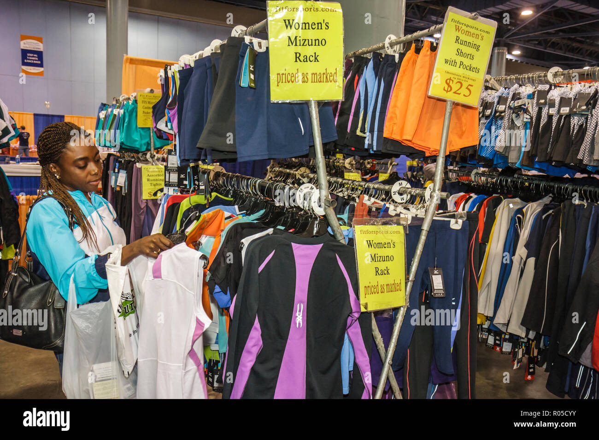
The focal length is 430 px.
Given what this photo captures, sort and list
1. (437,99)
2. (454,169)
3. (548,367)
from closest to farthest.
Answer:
1. (437,99)
2. (548,367)
3. (454,169)

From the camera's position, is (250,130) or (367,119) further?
(367,119)

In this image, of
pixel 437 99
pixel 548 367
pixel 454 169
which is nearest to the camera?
pixel 437 99

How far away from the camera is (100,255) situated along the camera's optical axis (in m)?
1.96

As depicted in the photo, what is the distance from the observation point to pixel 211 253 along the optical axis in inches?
82.3

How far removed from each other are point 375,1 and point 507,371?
343cm

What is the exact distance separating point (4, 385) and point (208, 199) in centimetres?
232

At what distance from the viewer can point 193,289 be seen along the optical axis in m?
1.81

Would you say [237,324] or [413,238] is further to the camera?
[413,238]

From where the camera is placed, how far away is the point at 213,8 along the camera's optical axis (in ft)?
36.7

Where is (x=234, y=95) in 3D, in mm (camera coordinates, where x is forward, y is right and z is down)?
(2006, -302, -578)

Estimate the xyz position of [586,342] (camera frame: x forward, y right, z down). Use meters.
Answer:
(2.54, 1.69, 0.72)

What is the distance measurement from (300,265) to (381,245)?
1.16ft

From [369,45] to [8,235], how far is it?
12.4 feet

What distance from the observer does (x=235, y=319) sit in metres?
1.74

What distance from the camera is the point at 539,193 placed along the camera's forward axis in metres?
3.62

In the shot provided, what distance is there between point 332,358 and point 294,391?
0.68ft

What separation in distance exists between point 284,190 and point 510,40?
14158 mm

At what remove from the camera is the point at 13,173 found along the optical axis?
520 centimetres

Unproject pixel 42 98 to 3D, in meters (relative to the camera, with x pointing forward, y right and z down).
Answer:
(10.57, -6.29, -2.98)

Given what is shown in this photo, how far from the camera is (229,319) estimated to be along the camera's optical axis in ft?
7.56

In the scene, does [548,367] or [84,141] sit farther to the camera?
[548,367]

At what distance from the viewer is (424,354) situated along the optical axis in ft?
6.98
